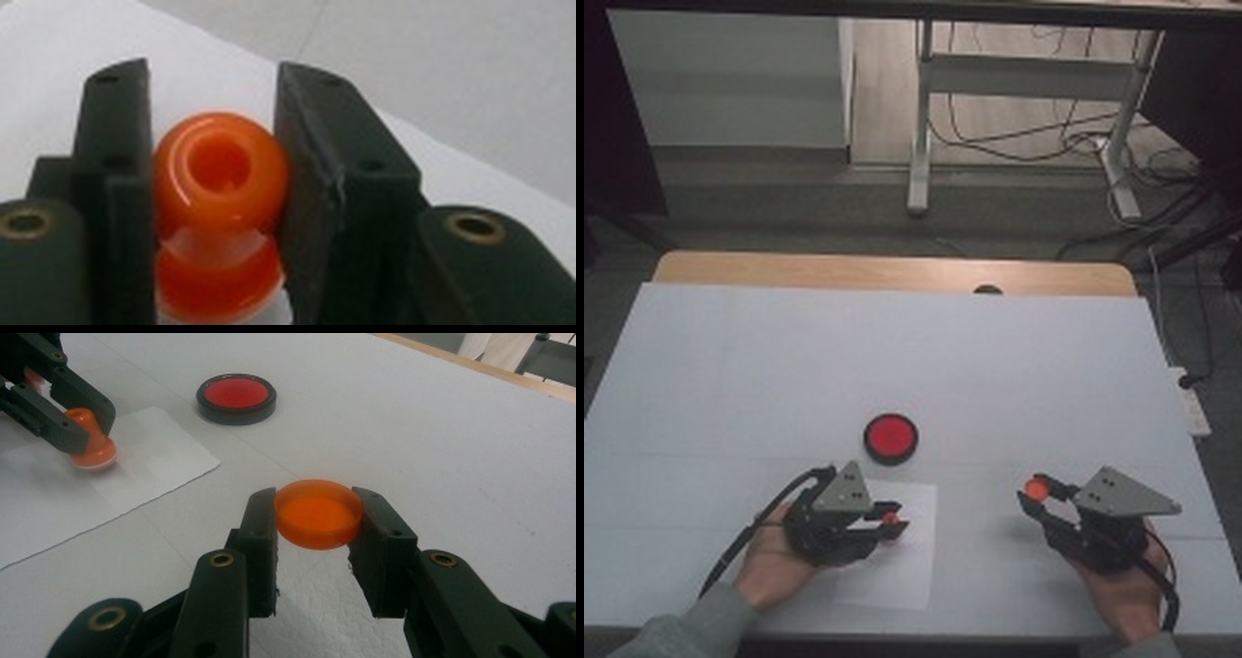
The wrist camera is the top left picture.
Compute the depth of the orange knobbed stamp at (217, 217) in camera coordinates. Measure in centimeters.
I'd say 9.5cm.

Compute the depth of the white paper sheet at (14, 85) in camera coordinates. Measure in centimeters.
I'd say 13.6cm.

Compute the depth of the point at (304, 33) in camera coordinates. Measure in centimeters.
I'd say 15.9cm.

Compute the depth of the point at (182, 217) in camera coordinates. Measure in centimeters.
I'd say 9.4cm.

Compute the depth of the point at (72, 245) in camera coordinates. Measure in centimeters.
I'd say 6.7cm.

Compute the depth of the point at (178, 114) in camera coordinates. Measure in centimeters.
I'd say 14.1cm.

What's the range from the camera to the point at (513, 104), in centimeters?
The depth is 16.0cm.

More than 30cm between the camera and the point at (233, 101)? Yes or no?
no

